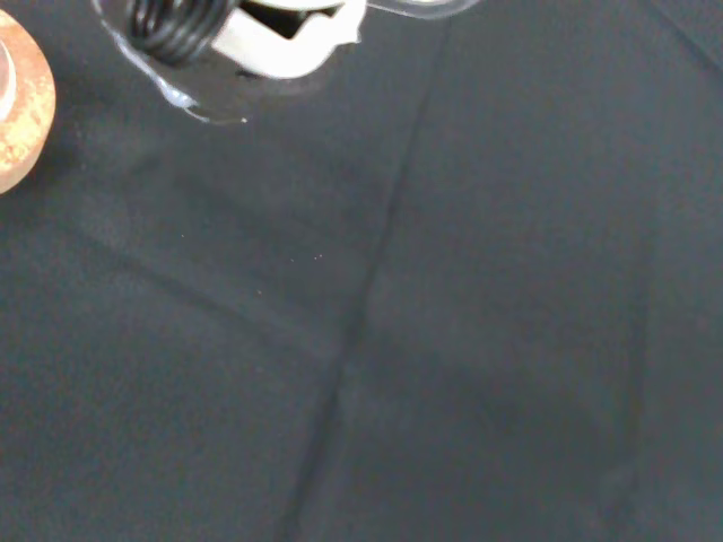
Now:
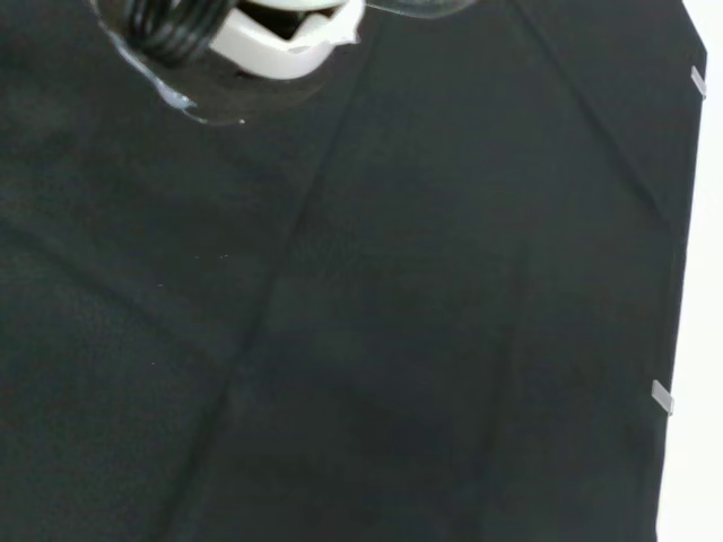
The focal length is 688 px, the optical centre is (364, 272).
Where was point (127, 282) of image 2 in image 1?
[225, 294]
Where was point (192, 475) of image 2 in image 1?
[311, 479]
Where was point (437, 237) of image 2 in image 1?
[542, 213]
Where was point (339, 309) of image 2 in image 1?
[443, 300]
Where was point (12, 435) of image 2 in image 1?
[133, 450]
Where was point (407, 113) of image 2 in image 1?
[492, 89]
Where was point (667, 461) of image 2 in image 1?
out of view
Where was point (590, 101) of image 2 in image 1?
[700, 46]
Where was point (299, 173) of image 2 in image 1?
[384, 166]
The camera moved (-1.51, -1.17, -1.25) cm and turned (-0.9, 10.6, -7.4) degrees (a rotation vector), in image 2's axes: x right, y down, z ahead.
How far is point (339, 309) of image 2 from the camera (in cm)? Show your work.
In image 1: (443, 300)
Lens distortion: small
With the camera's turn undone = (443, 300) rotated by (0.9, -10.6, 7.4) degrees = (312, 291)
Shift in x = 312 - 339 = -27 px
Pixels from centre = 312 - 364 = -52 px
Depth = (focal length × move right - pixels from centre × move ahead) / shift = (688 × (-1.51) - (-52) × (-1.25)) / (-27) = (-1038.88 - 65) / (-27) = -1103.88 / (-27) = 40.9 cm
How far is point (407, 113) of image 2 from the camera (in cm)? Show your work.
In image 1: (492, 89)
Lens distortion: small
With the camera's turn undone = (492, 89) rotated by (0.9, -10.6, 7.4) degrees = (387, 91)
Shift in y = 91 - 113 = -22 px
Pixels from centre = 91 - 272 = -181 px
Depth = (focal length × move down - pixels from centre × move ahead) / shift = (688 × (-1.17) - (-181) × (-1.25)) / (-22) = (-804.96 - 226.25) / (-22) = -1031.21 / (-22) = 46.9 cm
